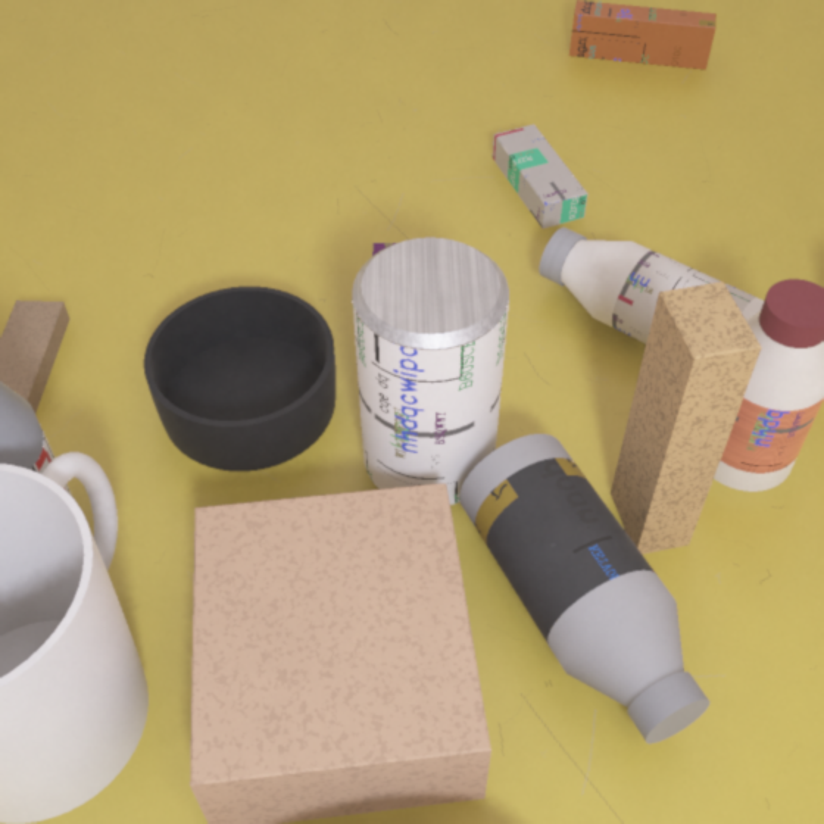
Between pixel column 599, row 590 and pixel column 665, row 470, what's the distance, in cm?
6cm
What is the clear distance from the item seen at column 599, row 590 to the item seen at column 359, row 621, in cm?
1cm
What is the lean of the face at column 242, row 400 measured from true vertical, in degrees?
90°
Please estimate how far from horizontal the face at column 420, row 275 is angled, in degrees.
0°
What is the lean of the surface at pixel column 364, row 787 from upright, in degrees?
0°
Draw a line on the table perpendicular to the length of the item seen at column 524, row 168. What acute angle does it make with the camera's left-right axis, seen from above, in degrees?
21°
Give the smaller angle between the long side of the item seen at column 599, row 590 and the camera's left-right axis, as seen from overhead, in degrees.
64°
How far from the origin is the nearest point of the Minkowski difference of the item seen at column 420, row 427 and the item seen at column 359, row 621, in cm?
2cm
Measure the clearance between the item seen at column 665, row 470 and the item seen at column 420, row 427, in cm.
6cm
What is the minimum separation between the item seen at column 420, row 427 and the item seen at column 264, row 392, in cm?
2cm
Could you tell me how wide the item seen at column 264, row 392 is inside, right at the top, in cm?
9cm
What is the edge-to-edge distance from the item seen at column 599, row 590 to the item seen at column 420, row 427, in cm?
1cm
